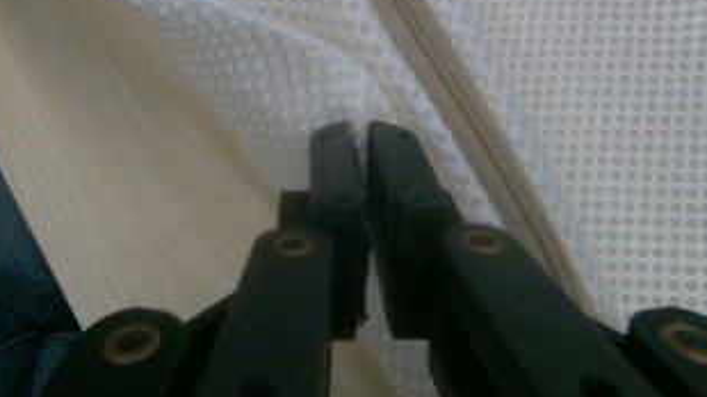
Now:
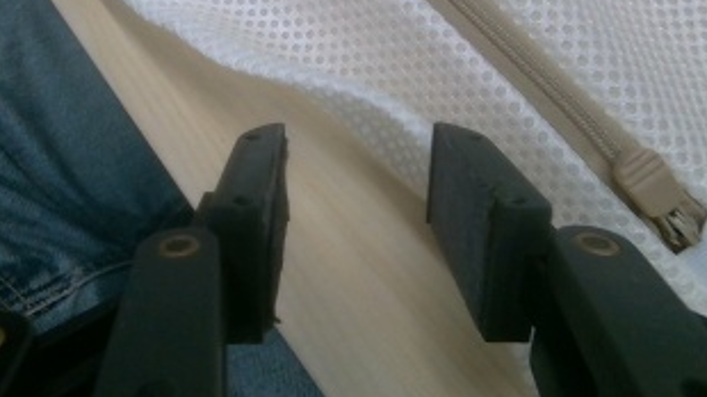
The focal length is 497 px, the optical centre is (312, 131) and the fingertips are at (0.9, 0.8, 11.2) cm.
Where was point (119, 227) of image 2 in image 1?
[17, 294]
